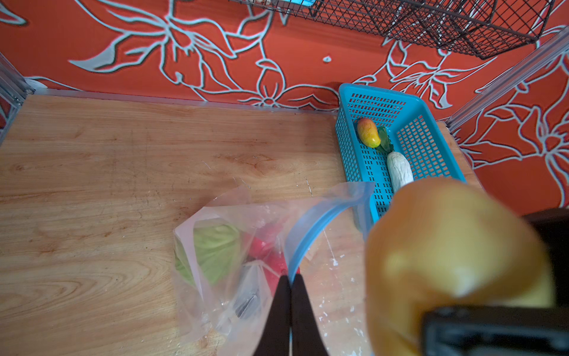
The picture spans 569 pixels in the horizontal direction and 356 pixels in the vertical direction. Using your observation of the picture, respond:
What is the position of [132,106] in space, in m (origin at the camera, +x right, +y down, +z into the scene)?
(-0.341, -0.130, 0.432)

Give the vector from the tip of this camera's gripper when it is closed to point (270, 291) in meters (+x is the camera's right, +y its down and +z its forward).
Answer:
(-0.027, 0.115, 0.200)

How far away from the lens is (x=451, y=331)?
63mm

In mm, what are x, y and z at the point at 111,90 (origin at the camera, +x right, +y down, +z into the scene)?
(-401, -168, 447)

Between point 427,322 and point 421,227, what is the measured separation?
3.0 centimetres

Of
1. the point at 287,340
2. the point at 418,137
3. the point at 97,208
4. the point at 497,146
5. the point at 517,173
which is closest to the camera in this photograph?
the point at 287,340

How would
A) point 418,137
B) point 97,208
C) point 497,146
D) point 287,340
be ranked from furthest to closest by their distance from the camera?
point 497,146 > point 418,137 > point 97,208 > point 287,340

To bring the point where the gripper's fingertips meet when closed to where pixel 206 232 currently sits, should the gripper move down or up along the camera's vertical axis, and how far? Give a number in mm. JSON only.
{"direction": "down", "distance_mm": 43}

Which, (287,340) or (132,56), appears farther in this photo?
(132,56)

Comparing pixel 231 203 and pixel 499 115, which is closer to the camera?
pixel 231 203

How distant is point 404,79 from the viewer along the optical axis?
553 mm

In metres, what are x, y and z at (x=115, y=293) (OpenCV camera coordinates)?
(-0.255, 0.168, 0.292)

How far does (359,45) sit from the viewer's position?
1.486ft

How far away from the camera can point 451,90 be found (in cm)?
62.3

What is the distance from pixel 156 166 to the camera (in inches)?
15.31

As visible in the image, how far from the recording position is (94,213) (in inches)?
12.95

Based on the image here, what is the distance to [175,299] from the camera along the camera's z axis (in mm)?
306

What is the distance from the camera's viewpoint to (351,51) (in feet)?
1.518

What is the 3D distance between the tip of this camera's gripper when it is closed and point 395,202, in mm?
63

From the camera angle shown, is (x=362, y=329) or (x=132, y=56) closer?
(x=362, y=329)

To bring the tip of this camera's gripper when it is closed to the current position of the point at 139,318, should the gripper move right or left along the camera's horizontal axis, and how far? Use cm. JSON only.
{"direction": "left", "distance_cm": 21.6}

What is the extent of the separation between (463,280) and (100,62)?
597 mm

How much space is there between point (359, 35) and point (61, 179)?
2.032 feet

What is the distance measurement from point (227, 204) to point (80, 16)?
384 millimetres

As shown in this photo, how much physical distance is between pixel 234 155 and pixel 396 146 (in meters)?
0.456

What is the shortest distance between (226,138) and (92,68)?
0.948ft

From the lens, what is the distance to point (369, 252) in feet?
0.295
